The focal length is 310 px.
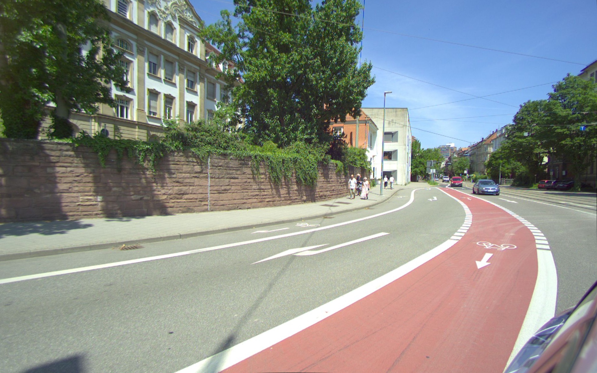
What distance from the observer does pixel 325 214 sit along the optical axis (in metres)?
13.4

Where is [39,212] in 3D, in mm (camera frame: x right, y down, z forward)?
(-7653, 856, 9251)

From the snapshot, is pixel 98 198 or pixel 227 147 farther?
pixel 227 147

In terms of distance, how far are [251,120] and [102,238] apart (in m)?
21.5

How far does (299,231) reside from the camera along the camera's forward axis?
29.6ft

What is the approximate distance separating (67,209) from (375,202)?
15.3 m

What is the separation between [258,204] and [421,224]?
7074mm

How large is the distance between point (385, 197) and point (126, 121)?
25.2 metres

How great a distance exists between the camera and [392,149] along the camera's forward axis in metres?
57.1

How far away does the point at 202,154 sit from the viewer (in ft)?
39.7

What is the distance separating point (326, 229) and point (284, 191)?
6.28m

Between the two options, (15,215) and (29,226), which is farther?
(15,215)

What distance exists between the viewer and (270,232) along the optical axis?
902 centimetres

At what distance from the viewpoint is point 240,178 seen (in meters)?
13.4

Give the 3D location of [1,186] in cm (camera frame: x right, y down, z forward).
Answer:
(-836, 11, 879)

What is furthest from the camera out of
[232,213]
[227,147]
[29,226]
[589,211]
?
[589,211]

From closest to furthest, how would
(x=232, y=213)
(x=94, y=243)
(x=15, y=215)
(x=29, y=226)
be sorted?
(x=94, y=243), (x=29, y=226), (x=15, y=215), (x=232, y=213)

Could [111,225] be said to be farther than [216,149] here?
No

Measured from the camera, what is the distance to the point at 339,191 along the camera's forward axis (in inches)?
858

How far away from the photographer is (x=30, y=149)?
29.7ft

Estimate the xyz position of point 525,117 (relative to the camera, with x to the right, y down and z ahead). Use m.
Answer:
(42.95, -11.65, 57.30)

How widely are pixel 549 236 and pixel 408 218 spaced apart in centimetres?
451

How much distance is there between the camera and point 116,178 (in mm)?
10314
